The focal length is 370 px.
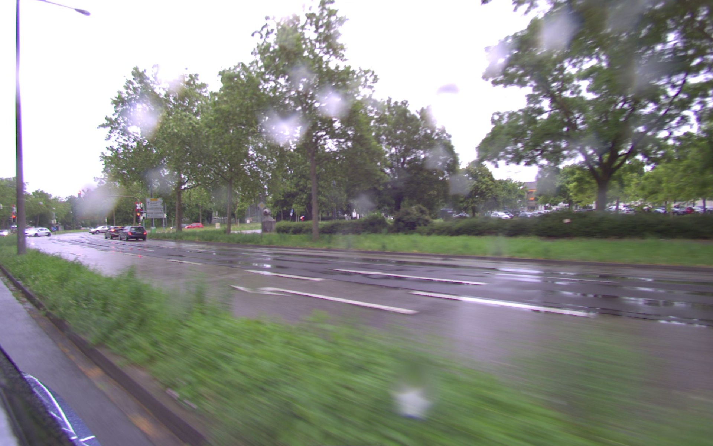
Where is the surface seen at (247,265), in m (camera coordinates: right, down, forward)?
(-3.55, 1.48, 12.78)

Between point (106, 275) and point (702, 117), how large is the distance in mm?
37491

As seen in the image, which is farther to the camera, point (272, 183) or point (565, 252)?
point (272, 183)

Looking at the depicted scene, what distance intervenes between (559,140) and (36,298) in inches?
1059

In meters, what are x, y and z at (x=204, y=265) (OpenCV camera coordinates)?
(-5.24, 1.53, 13.28)

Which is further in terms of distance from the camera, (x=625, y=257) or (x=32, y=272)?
(x=625, y=257)

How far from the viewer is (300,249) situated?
827 inches

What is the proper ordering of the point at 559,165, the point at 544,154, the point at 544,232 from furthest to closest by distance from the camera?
the point at 559,165 > the point at 544,154 > the point at 544,232

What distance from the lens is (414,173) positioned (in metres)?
32.0

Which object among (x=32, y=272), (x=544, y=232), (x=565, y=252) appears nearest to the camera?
(x=32, y=272)

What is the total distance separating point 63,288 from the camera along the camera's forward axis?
733cm

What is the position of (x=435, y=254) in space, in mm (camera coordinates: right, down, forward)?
(3503, 1321, 15455)

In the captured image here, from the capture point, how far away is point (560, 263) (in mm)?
12207

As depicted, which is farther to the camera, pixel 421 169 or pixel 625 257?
pixel 421 169

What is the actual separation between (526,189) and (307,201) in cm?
5083

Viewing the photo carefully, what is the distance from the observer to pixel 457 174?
103 feet

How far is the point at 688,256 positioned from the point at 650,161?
79.3ft

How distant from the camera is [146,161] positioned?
3689cm

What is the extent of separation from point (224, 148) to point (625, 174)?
28.9m

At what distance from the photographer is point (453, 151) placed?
95.7ft

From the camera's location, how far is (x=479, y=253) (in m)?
14.5

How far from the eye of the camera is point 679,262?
10597 mm

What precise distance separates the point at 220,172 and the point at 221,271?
29575 millimetres
